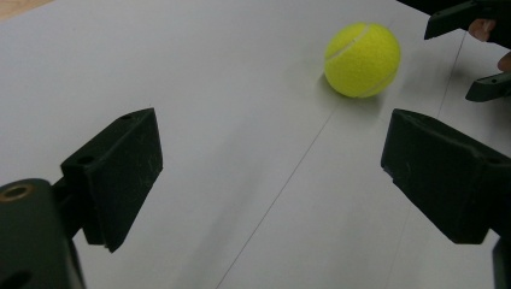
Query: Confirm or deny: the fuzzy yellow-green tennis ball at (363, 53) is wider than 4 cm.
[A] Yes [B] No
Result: A
